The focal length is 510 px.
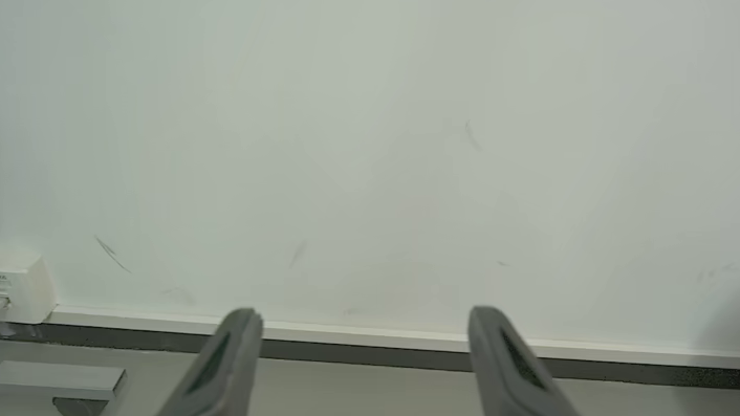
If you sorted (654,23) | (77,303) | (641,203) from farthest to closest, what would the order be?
(77,303) → (641,203) → (654,23)

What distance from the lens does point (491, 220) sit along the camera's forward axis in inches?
26.73

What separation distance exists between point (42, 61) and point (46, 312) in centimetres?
36.3

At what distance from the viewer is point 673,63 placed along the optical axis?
0.591 m

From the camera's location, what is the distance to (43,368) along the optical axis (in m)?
0.634

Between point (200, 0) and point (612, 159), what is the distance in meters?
0.505

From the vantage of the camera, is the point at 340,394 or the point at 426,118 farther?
the point at 340,394

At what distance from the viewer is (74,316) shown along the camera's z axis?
74.6 centimetres

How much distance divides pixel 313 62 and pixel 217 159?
0.562 ft

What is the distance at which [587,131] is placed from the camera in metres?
0.625

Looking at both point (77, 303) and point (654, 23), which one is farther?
point (77, 303)

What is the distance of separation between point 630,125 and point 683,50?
9.0 centimetres

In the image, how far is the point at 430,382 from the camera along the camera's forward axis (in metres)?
0.763

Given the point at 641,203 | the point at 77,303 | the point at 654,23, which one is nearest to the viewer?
the point at 654,23

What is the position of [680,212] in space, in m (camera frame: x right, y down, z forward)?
(0.397, 0.006, 0.667)

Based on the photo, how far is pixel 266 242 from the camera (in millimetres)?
700

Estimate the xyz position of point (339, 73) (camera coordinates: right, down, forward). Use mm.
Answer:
(-35, -149, 603)

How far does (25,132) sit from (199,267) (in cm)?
27.3

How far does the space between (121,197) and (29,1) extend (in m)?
0.239

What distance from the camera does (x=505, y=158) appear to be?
25.27 inches

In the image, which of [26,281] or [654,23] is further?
[26,281]

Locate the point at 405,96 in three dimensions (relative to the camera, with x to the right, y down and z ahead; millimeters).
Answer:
(40, -125, 613)

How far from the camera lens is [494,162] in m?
0.645
